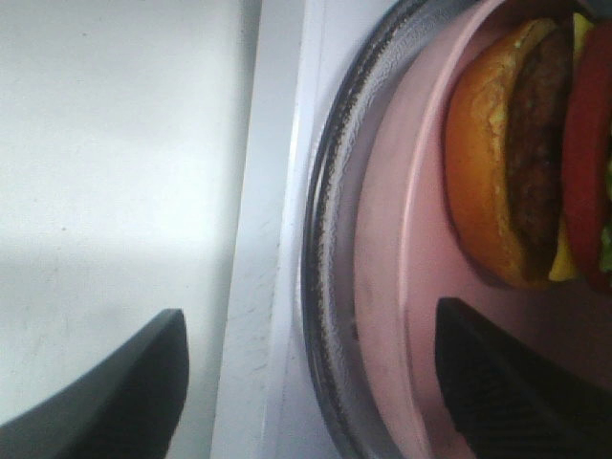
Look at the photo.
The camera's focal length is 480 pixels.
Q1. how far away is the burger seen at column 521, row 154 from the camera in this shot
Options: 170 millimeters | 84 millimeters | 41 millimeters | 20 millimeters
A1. 170 millimeters

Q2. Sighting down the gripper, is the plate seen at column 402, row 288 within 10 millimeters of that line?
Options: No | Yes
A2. No

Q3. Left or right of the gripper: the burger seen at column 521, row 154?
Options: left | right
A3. right

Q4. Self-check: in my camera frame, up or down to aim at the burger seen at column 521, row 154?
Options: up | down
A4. up

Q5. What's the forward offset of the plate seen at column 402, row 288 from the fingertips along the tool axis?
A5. 16 millimeters

